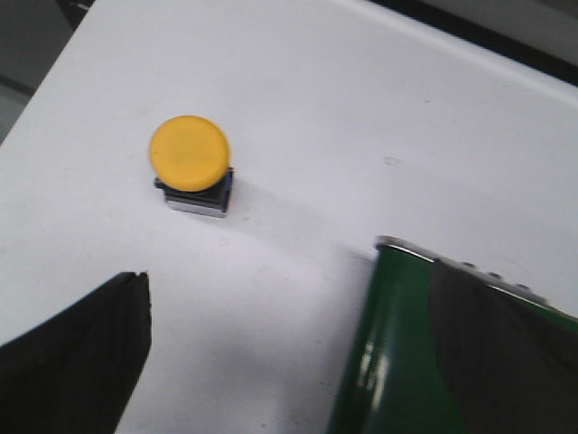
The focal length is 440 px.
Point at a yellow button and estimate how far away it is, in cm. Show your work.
Location: (190, 146)
Edges: (150, 153), (228, 153)
Apparent size = 228 - 150 = 78 px
True size ≈ 3.7 cm
Distance from the camera = focal length · true size / apparent size = 440 · 3.7 / 78 = 20.9 cm
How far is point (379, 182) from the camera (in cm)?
29.6
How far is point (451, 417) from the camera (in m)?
0.20
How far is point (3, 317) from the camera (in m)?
0.25
